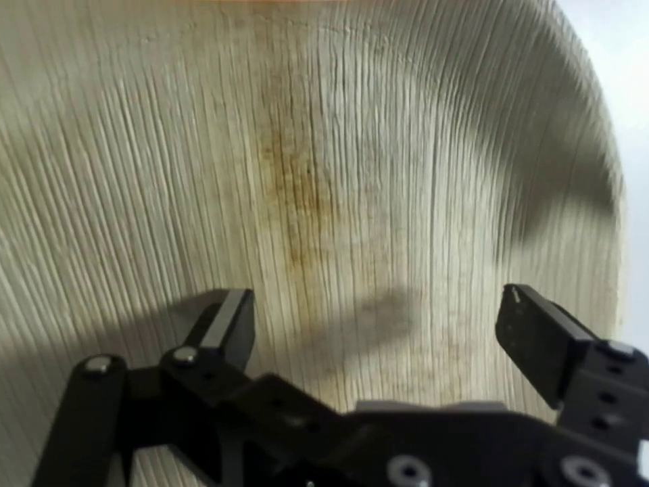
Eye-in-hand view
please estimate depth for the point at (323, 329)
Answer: 6.6 inches.
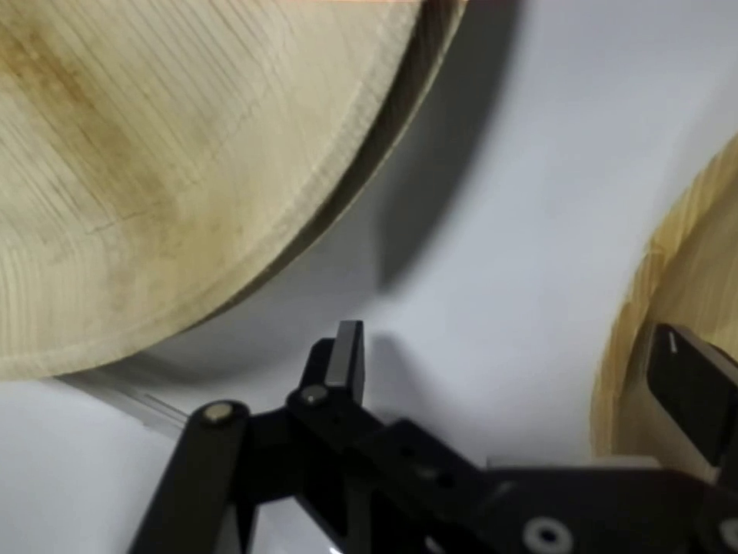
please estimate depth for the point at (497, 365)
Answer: 6.7 inches.
